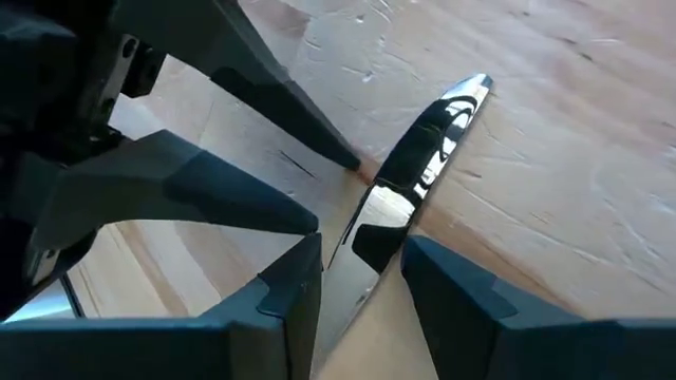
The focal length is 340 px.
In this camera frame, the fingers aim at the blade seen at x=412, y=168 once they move up.
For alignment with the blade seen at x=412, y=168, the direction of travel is right.
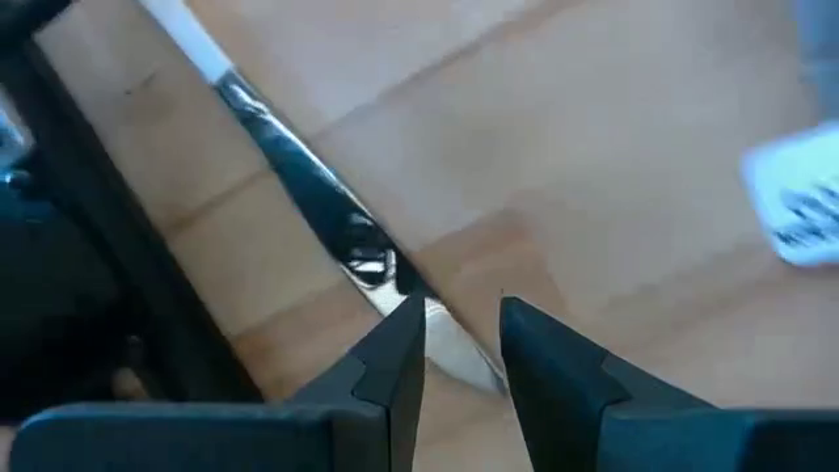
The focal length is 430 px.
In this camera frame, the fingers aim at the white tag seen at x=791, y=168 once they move up.
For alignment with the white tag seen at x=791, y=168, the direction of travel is right.
